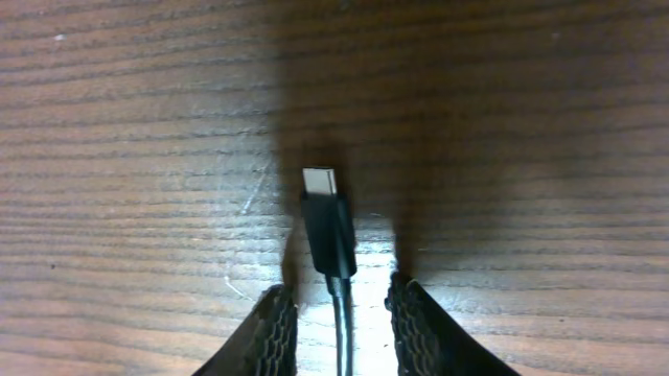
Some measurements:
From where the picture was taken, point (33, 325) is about 12.2 centimetres away.
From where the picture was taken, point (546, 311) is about 9.4 centimetres away.
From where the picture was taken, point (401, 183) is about 8.4 centimetres away.
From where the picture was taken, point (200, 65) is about 7.8 centimetres away.
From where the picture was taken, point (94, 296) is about 11.2 centimetres away.
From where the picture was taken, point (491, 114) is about 7.5 centimetres away.
